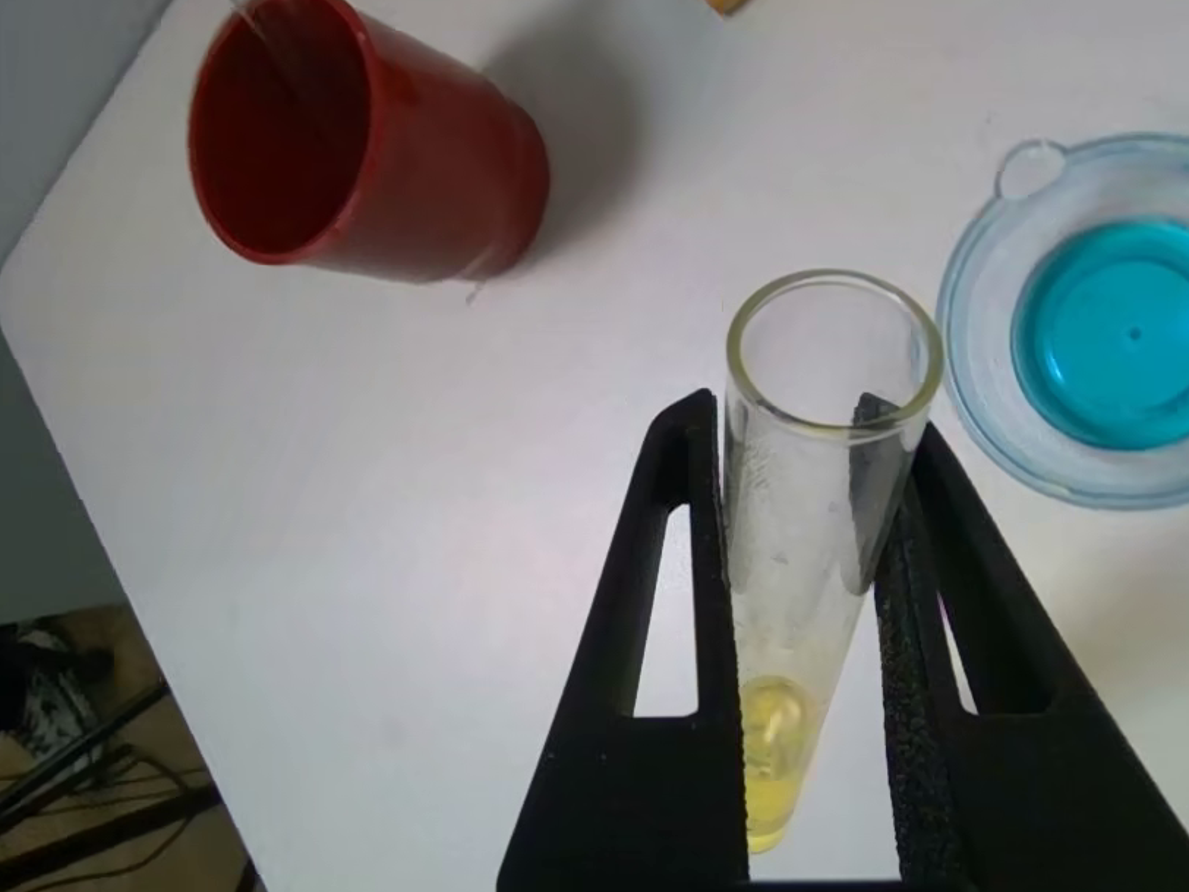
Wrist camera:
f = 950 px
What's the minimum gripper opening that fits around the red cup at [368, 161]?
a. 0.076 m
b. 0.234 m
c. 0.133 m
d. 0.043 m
a. 0.076 m
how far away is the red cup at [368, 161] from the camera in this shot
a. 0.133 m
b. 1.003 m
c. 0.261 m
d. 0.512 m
c. 0.261 m
